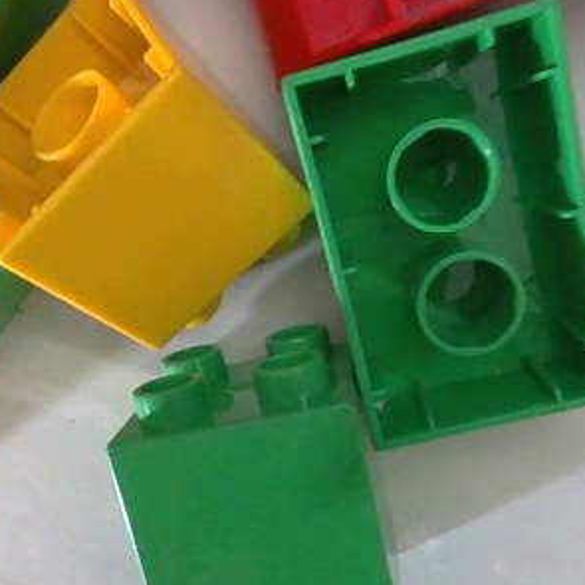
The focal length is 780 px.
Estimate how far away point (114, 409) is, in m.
0.129
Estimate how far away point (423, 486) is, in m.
0.127
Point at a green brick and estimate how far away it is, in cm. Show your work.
Pixel: (256, 544)
Opposite edges: (135, 550), (374, 491)
Size in the image = sqrt((374 - 135)^2 + (550 - 491)^2) = 246 px
Actual size ≈ 3.2 cm
Depth = focal length * actual size / size in the image = 780 * 3.2 / 246 = 10.1 cm
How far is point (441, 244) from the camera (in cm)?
10.2
